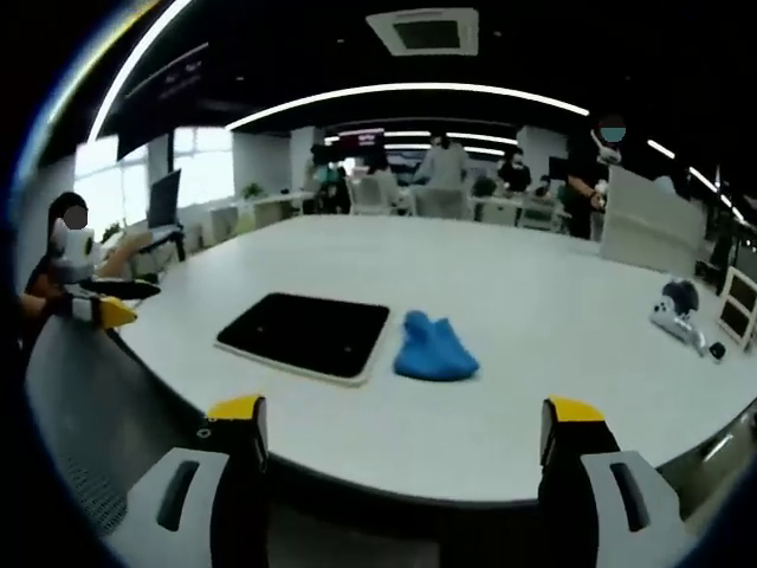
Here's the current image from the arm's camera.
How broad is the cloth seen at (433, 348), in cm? 8.4
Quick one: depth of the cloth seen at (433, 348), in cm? 27.0
